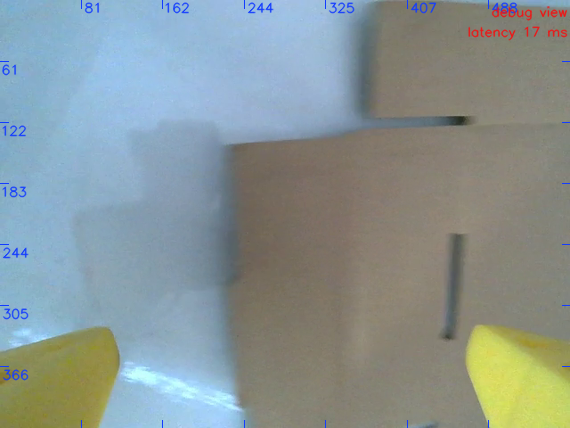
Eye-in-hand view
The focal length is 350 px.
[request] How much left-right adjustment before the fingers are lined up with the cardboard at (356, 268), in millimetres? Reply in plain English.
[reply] My estimate is 31 millimeters to the right.
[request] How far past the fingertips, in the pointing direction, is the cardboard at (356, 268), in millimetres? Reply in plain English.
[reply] 66 millimeters from the fingertips.
